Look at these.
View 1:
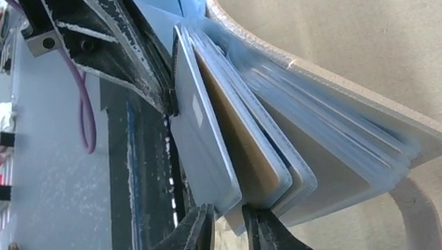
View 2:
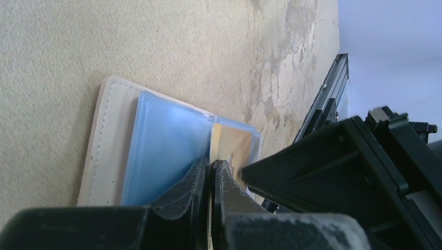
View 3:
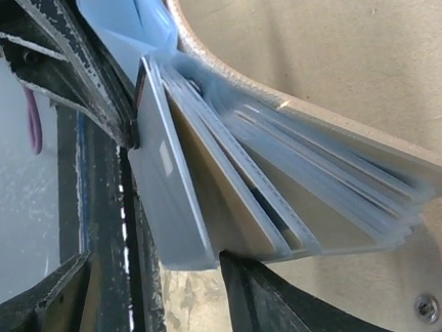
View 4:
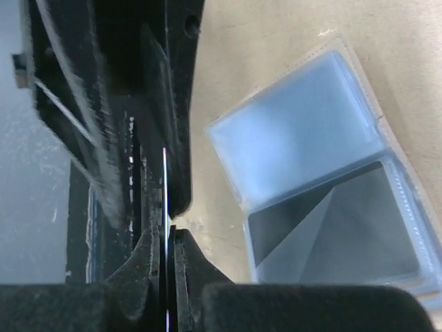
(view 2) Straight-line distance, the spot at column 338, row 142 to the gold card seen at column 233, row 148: 7.4 cm.
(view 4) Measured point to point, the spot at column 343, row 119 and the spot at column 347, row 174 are 3.0 cm apart.
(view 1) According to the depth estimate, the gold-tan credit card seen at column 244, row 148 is 12.4 cm from the camera.
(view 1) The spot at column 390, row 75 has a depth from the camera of 22.0 cm.
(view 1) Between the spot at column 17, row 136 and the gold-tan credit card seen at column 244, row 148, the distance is 80.0 cm.
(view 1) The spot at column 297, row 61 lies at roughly 12.1 cm from the camera.
